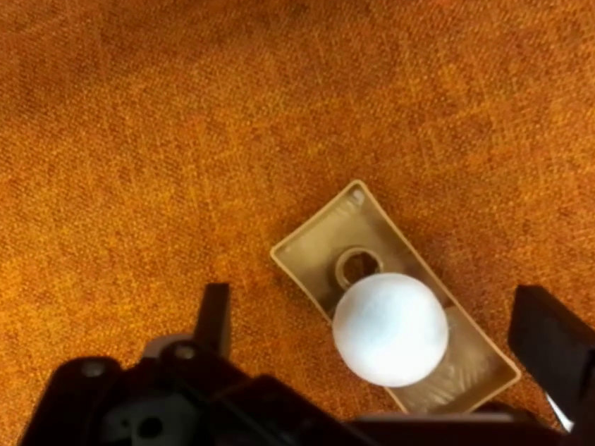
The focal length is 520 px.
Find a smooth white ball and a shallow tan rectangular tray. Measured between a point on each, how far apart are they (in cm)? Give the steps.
Smooth white ball: pixel (390, 330), depth ≈ 15.9 cm
Shallow tan rectangular tray: pixel (461, 370), depth ≈ 18.7 cm
Difference in the image plane ≈ 3.7 cm
Depth difference = 18.7 - 15.9 = 2.8 cm
Straight-line distance = √(difference in the image plane² + depth difference²) = √(3.7² + 2.8²) = 4.6 cm
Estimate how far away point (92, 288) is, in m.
0.202
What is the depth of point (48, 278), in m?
0.204
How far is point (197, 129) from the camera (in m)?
0.194
